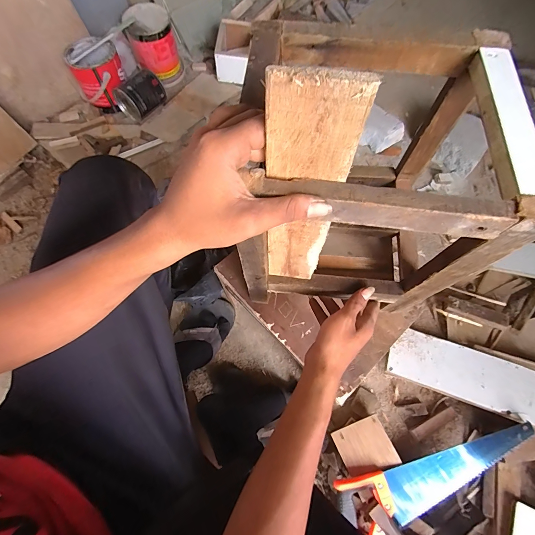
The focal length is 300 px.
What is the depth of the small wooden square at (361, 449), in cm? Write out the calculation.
Opposite edges: (360, 420), (383, 469)
Actual size ≈ 11.4 cm
Apparent size = √((383 - 360)² + (469 - 420)²) = 54 px
Distance = focal length × actual size / apparent size = 300 × 11.4 / 54 = 63.3 cm
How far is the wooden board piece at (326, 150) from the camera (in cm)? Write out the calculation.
Opposite edges: (308, 67), (308, 279)
Actual size ≈ 20.7 cm
Apparent size = 279 - 67 = 212 px
Distance = focal length × actual size / apparent size = 300 × 20.7 / 212 = 29.3 cm
